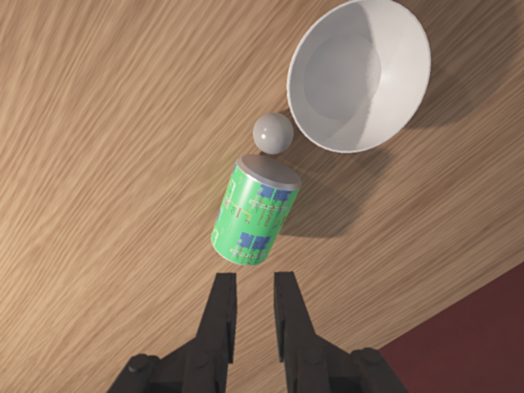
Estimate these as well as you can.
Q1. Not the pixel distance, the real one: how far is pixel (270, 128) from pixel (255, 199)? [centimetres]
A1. 7.1

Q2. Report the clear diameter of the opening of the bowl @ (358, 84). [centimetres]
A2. 12.2

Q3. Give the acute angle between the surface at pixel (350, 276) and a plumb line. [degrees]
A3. 90

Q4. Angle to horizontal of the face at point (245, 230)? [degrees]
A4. 14

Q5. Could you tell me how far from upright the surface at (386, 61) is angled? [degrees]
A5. 42

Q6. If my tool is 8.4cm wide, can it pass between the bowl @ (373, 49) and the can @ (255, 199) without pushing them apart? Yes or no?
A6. no

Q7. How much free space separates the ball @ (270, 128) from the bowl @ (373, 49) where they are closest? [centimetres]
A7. 1.0

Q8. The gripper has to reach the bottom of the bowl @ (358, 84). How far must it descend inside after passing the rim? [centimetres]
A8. 4.6

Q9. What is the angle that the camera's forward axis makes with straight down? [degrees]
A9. 29

